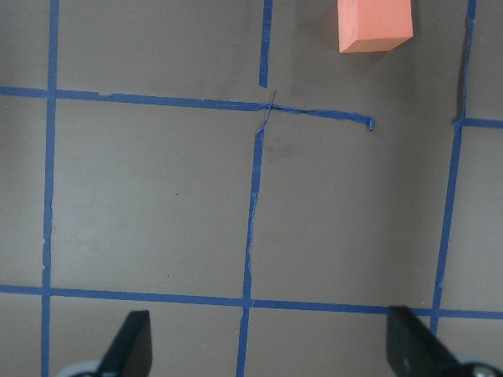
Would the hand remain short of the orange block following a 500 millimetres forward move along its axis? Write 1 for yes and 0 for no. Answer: 0
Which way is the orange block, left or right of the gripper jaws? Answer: right
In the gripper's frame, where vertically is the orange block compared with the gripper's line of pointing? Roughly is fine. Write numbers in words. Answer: up one hundred ninety-eight millimetres
